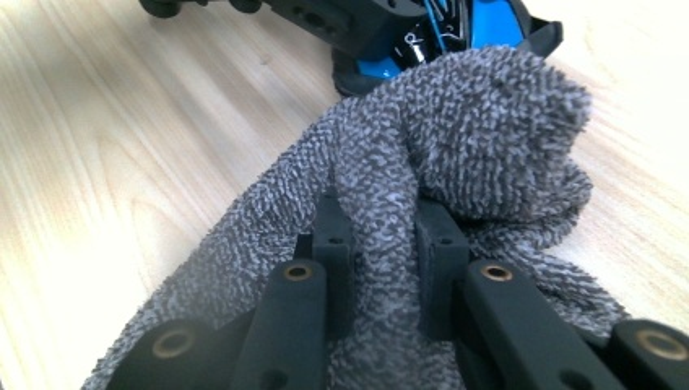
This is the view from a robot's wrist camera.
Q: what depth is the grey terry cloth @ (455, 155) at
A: It's roughly 78 millimetres from the lens.
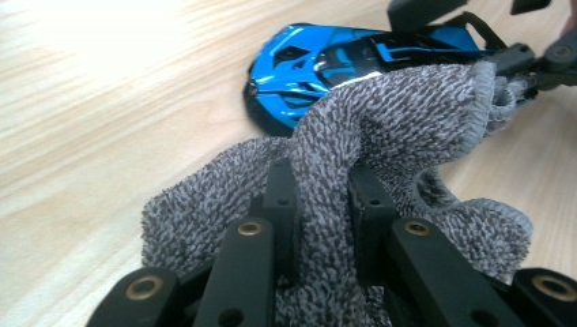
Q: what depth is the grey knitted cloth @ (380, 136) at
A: It's roughly 84 millimetres from the lens.
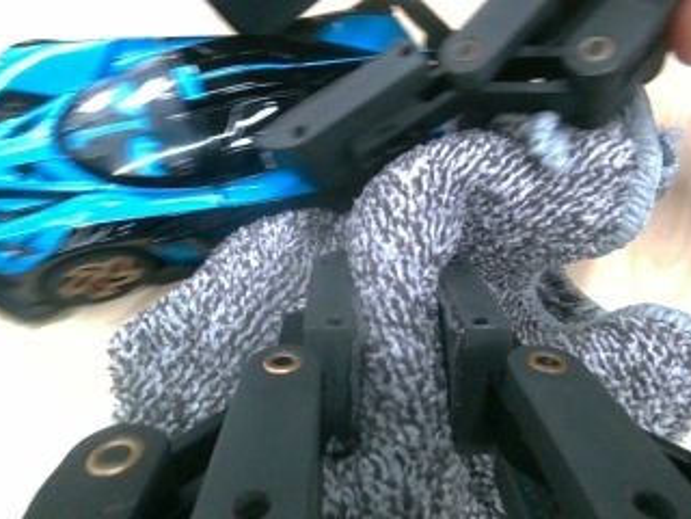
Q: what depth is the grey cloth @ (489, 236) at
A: It's roughly 87 millimetres from the lens.
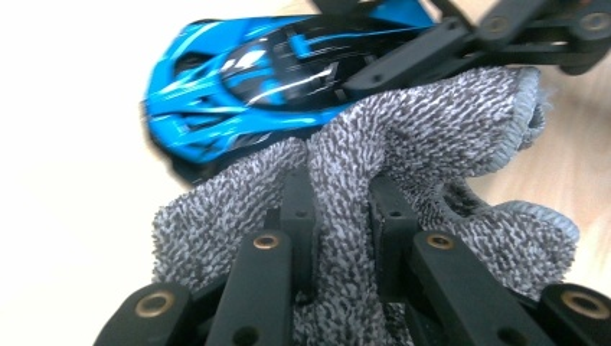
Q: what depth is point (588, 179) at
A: It's roughly 162 millimetres from the lens.
